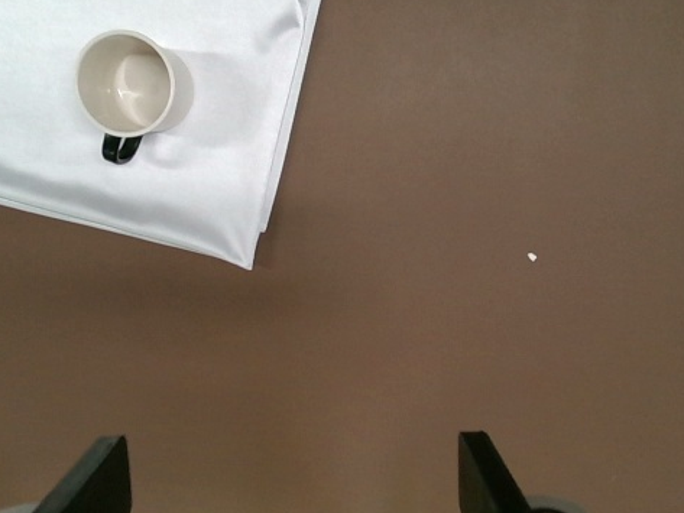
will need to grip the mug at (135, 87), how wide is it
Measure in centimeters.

10.6 centimeters

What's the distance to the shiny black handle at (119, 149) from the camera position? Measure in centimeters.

55.0 centimeters

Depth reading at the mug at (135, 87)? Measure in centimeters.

59.1 centimeters

